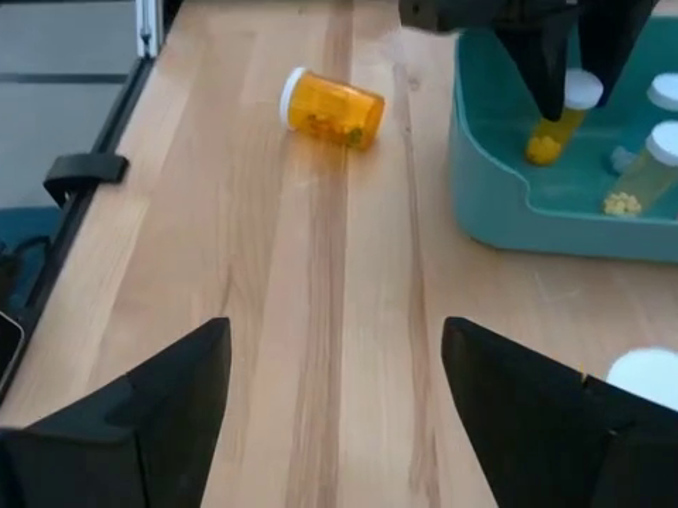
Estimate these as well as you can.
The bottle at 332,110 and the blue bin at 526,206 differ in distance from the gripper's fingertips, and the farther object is the bottle.
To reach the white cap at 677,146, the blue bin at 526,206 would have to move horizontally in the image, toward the right.
